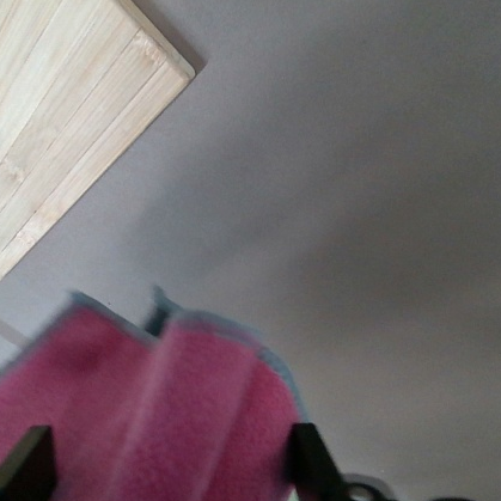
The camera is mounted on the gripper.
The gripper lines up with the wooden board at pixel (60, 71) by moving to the left.
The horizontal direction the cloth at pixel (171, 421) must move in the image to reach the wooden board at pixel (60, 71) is left.
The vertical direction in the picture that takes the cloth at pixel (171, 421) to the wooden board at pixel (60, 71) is up.
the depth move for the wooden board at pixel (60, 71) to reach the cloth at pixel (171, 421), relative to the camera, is closer
